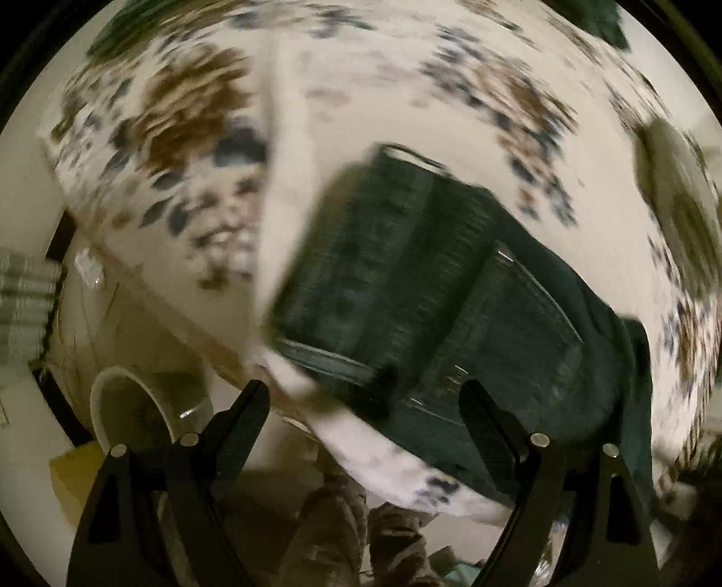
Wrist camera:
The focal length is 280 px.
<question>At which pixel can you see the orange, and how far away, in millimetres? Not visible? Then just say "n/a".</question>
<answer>n/a</answer>
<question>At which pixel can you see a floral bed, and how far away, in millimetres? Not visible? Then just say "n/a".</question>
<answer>(343, 103), 164 mm</answer>
